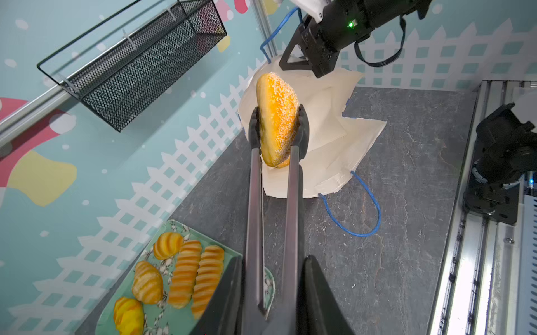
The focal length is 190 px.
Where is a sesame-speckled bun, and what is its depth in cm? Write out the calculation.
Location: (277, 97)
Edge pixels: (260, 121), (297, 118)
Size in the image = sqrt((297 - 260)**2 + (121 - 118)**2) = 37 px
Actual size ~ 3.0 cm
Depth = focal length * actual size / size in the image = 190 * 3.0 / 37 = 15.4 cm
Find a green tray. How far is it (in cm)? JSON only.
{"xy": [166, 320], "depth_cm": 45.5}
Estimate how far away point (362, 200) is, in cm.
46.3
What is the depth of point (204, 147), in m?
0.75
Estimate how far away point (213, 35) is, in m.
0.54
